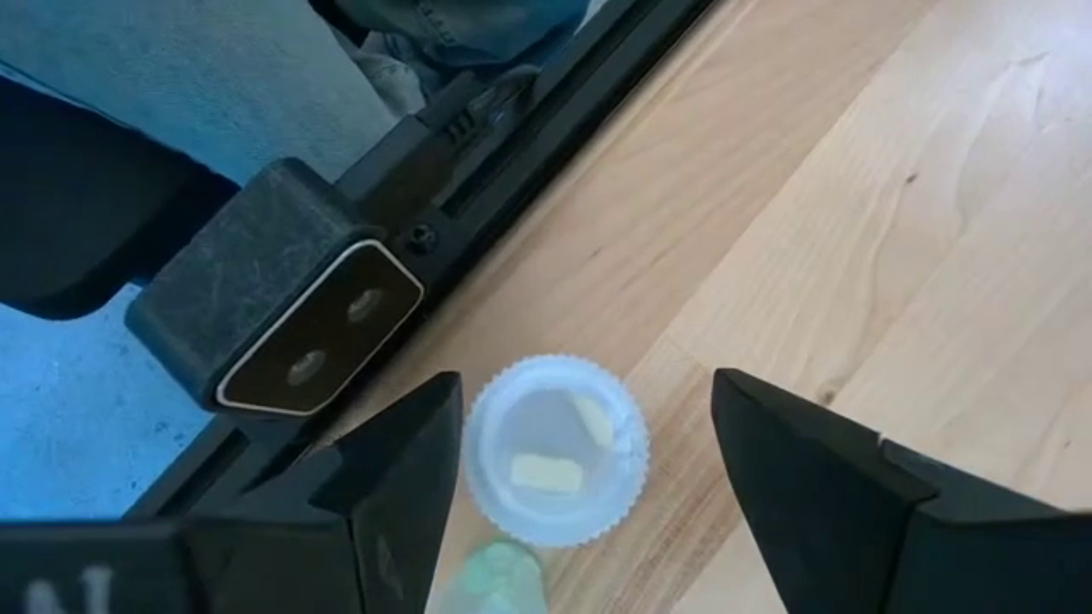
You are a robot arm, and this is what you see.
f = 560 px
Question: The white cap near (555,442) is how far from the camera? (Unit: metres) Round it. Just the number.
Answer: 0.09

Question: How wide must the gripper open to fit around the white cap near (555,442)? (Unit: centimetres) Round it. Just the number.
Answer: 3

